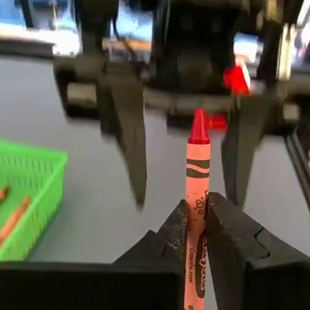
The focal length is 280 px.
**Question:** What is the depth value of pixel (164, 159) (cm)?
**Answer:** 37.4 cm from the camera.

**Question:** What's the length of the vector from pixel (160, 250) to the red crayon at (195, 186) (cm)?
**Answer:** It comes to 3.8 cm.

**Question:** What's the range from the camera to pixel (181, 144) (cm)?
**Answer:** Roughly 40.0 cm from the viewpoint.

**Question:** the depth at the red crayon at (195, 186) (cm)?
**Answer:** That's 9.6 cm.

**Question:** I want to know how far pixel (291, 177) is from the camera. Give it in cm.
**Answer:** I'd estimate 36.1 cm.

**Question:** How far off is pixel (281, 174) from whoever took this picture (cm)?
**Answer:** Maybe 36.4 cm.

